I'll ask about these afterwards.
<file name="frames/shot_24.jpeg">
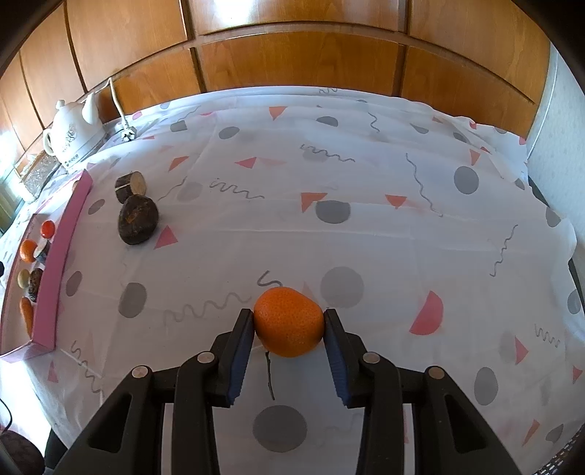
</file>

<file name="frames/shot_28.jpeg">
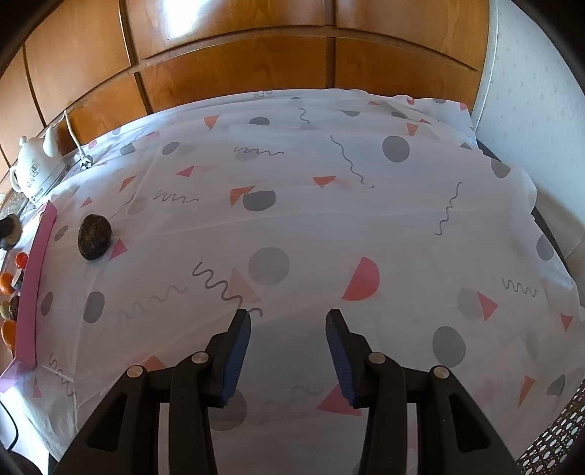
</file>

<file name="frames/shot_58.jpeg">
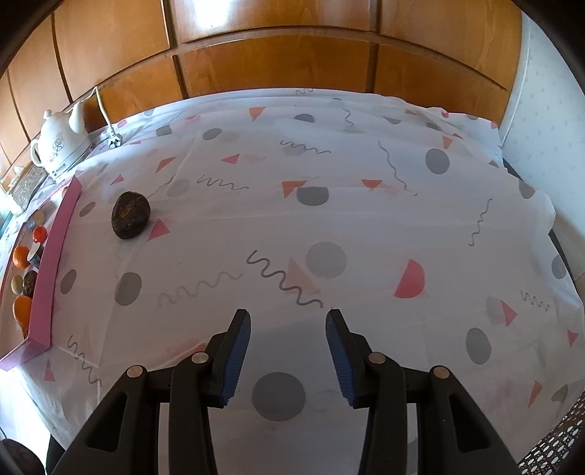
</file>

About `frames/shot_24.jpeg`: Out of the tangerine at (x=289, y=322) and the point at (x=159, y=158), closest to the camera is the tangerine at (x=289, y=322).
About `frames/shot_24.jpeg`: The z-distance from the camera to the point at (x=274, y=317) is 108 mm.
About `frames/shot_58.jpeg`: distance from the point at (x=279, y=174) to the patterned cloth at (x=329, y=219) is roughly 83 mm
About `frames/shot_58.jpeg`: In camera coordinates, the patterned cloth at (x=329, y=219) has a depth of 190 mm.
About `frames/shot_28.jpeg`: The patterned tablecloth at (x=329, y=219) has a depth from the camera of 186 mm.
